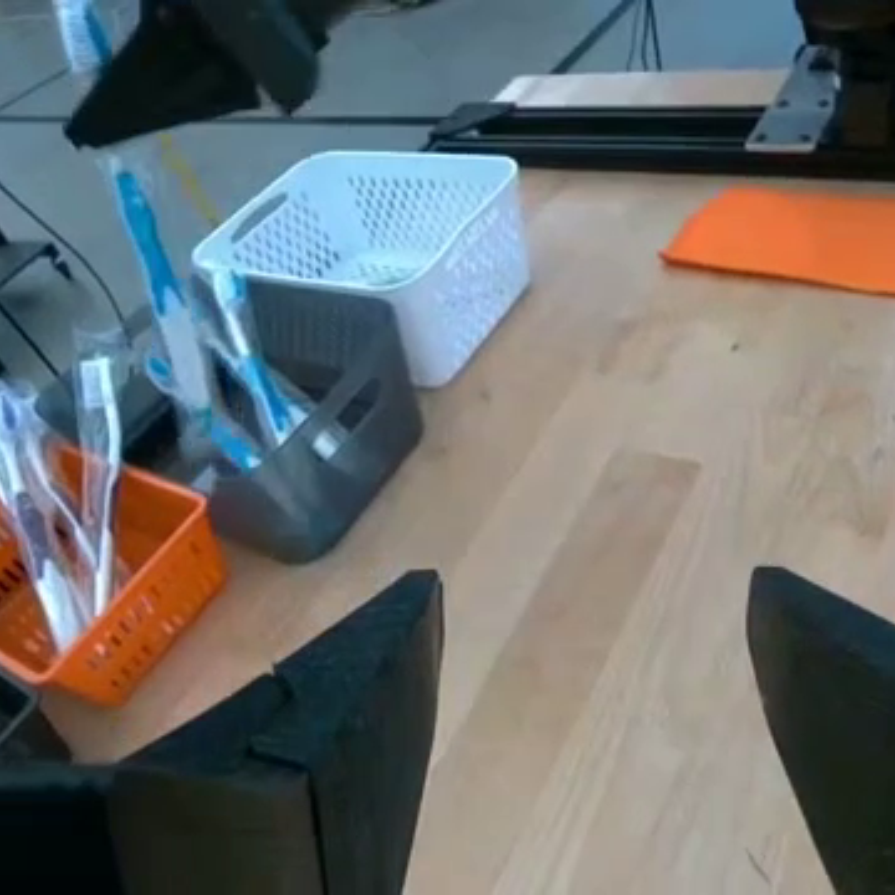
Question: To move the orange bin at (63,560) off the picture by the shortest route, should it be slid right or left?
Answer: Left.

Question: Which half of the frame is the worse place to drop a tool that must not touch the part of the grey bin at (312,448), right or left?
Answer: Left.

